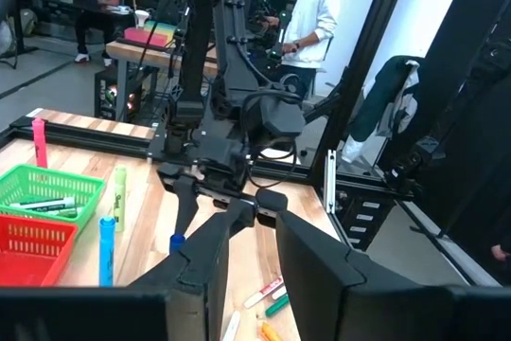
Query: The green marker at pixel (121, 170): left or right of the hand?
Result: left
Query: By how much should the gripper move forward to bring its tips level with the green marker at pixel (121, 170)? In inches, please. No need to be exact.
Result: 13
